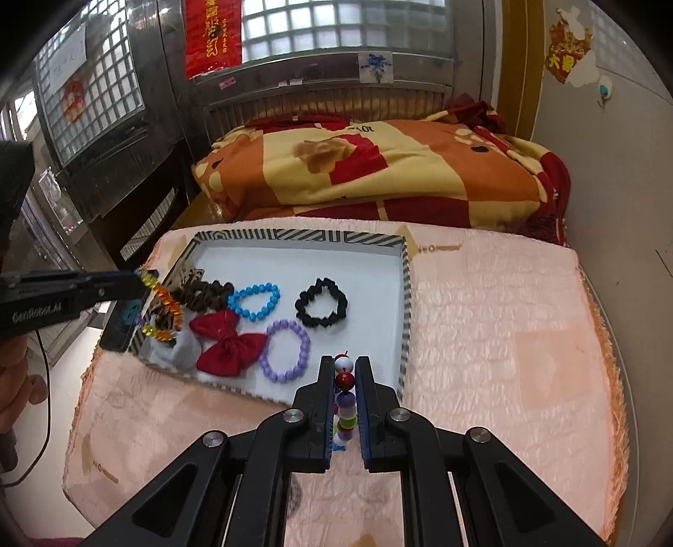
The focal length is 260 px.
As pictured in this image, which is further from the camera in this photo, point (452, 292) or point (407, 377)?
point (452, 292)

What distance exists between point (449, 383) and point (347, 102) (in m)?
0.618

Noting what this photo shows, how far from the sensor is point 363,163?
345 mm

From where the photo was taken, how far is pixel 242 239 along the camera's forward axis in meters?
0.372

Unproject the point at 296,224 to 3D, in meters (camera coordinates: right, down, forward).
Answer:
(-0.063, -0.108, 0.368)

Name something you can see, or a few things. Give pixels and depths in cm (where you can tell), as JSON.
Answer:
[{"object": "pink cover", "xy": [505, 337], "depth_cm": 26.6}, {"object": "purple bracelet", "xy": [285, 356]}, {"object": "blue bracelet", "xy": [255, 301]}, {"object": "red bow", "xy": [225, 349], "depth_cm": 25.4}, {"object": "tray", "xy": [406, 295], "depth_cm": 27.6}, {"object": "black scrunchie", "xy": [322, 309], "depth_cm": 30.4}]

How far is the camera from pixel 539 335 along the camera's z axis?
259 mm

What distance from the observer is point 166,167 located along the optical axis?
1.655 feet

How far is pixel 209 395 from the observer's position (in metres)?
0.246

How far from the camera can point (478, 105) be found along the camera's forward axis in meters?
0.397

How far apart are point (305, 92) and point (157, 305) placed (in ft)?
1.843

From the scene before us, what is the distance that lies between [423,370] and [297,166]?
0.319 metres

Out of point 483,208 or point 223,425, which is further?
point 483,208

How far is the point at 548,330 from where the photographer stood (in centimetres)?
26.0

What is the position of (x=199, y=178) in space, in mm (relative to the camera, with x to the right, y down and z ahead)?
(-244, -210, 372)

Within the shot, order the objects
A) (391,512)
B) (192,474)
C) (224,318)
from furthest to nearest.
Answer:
(224,318) > (391,512) > (192,474)

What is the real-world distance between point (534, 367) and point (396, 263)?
22.8 centimetres

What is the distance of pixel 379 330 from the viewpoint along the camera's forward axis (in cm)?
28.3
